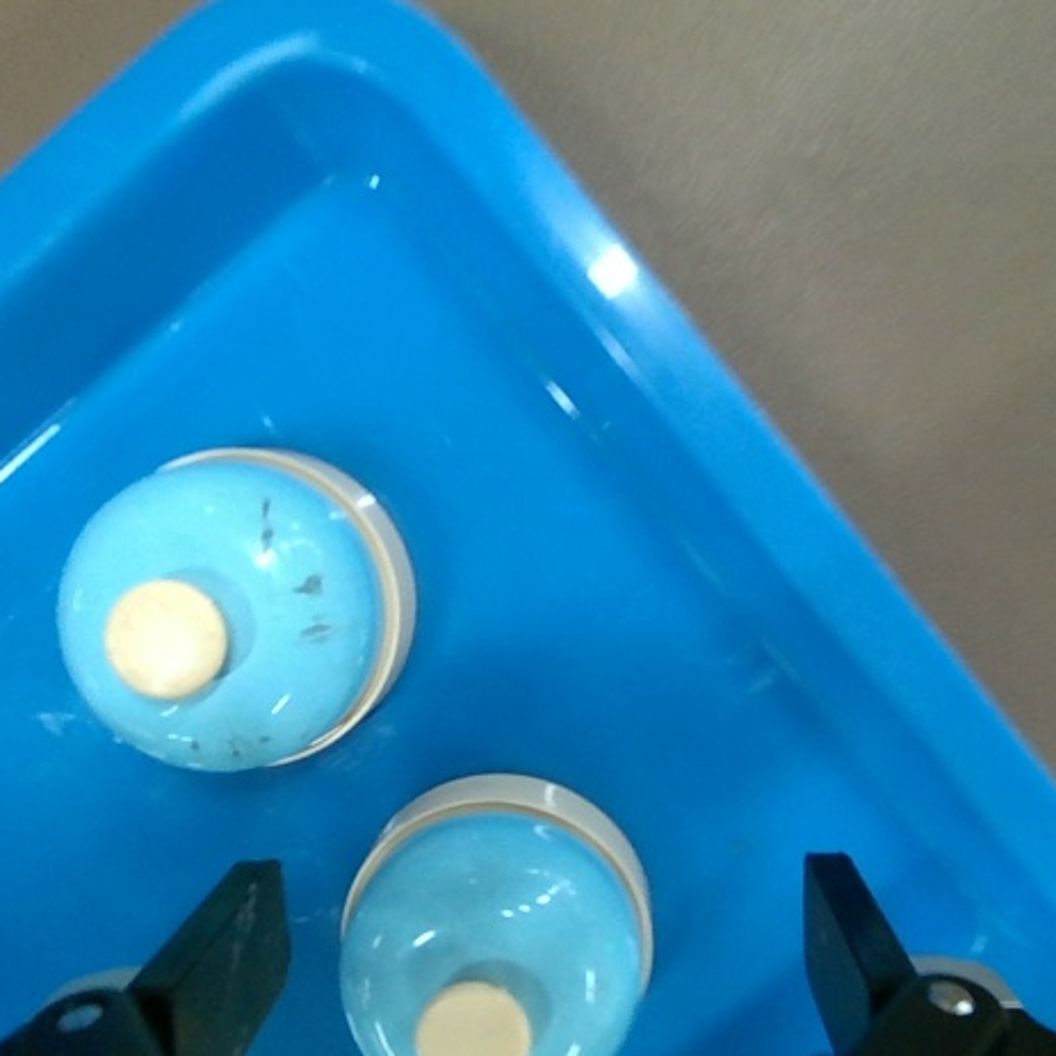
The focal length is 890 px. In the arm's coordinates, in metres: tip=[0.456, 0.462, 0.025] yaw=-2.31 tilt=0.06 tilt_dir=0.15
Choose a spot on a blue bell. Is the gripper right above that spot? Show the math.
Blue bell: at (496, 949)
Spot straight below the gripper: (544, 872)
Offset right in the image ≈ -0.008 m
Offset up in the image ≈ -0.010 m
Image right, in the arm's axes = (cos(yaw), sin(yaw)) = (cos(-2.31), sin(-2.31)) = (-0.674, -0.739)
Image up, in the arm's axes = (-sin(yaw), cos(yaw)) = (0.739, -0.674)
Move = offset right * image right + offset up * image up = -0.008 * (-0.674, -0.739) + (-0.010) * (0.739, -0.674) = (-0.002, 0.013) m
Goal = tip + move = (0.456, 0.462) + (-0.002, 0.013) = (0.454, 0.475) m
Distance to move = sqrt((-0.002)^2 + 0.013^2) = 0.013 m
Lined up (within 0.02 m)? 0.013 < 0.02, so yes
